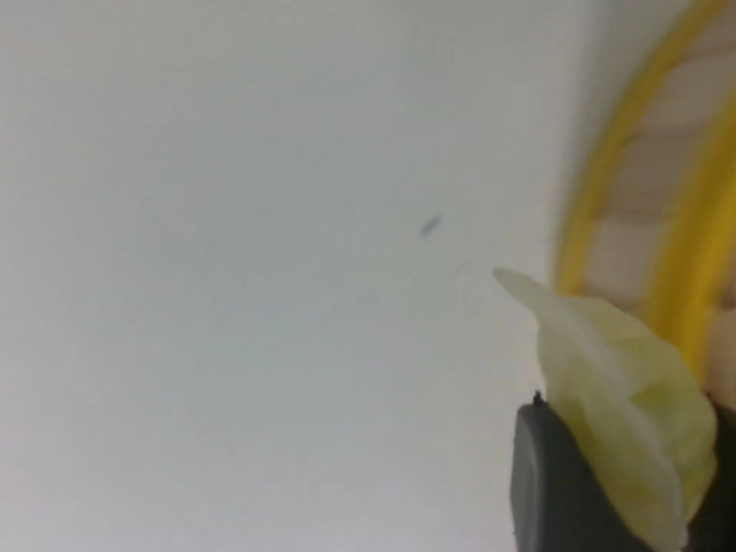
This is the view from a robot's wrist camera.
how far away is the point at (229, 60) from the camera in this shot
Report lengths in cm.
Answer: Seen from the camera, the point at (229, 60) lies at a depth of 19.4 centimeters.
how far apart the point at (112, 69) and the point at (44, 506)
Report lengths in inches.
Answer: The distance separating the point at (112, 69) and the point at (44, 506) is roughly 5.2 inches.
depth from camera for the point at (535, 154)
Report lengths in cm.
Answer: The distance from the camera to the point at (535, 154) is 21.0 centimeters.
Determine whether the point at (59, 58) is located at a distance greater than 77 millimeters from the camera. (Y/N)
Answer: Y
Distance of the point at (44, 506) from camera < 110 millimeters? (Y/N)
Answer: N
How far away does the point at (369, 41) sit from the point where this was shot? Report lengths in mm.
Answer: Looking through the camera, the point at (369, 41) is about 197 millimeters away.
